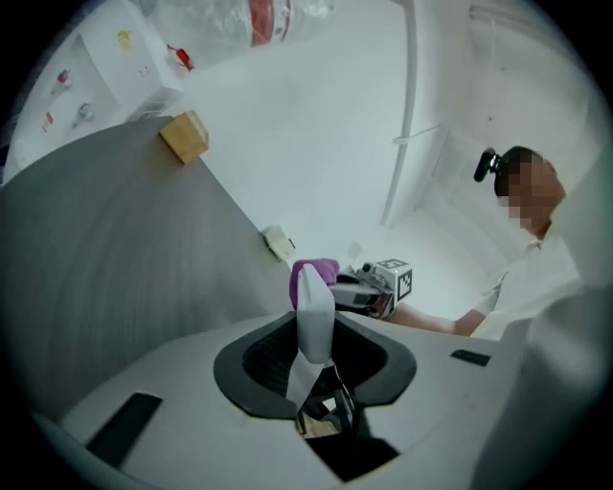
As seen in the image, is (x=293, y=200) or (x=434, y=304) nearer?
(x=293, y=200)

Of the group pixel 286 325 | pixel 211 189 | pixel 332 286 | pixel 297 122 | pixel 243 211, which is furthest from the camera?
pixel 243 211

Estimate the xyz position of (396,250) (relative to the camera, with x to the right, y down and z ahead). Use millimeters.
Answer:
(1237, 112, 1864)

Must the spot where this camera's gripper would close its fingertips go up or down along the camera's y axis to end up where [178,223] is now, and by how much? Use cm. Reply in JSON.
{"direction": "up", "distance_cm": 8.4}

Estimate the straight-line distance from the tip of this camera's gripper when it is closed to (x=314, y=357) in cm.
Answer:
4.0

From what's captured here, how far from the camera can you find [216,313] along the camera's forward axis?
0.168 m

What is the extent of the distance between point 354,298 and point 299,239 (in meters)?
0.977

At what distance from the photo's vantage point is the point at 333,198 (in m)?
1.048

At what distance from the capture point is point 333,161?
2.645 ft

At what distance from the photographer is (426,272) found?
161.8 cm

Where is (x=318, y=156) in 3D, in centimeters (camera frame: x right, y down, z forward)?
(5.4, -48.1, 73.5)

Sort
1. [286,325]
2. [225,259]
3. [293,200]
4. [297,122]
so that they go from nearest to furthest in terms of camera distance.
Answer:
[286,325]
[225,259]
[297,122]
[293,200]

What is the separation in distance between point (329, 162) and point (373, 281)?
0.778 m

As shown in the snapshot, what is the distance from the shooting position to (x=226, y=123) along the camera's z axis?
0.417m

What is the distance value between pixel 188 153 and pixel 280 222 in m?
0.681

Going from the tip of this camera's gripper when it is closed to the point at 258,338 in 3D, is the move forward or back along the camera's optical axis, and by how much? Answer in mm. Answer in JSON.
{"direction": "back", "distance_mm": 43}

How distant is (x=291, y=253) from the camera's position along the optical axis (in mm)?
947

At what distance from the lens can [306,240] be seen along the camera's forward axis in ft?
4.049

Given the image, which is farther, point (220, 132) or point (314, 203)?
point (314, 203)

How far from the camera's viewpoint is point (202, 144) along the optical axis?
28.1 cm

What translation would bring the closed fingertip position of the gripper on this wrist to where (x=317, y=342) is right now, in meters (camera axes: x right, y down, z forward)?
(-0.001, 0.022, -0.014)

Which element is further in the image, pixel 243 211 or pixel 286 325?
pixel 243 211

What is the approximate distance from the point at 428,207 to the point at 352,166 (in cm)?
194.6

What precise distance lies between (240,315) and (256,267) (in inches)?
9.24

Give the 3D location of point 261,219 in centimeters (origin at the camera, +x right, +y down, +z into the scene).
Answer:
(-28.7, -13.8, 83.9)

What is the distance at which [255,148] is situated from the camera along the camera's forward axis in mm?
550

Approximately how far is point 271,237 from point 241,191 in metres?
0.318
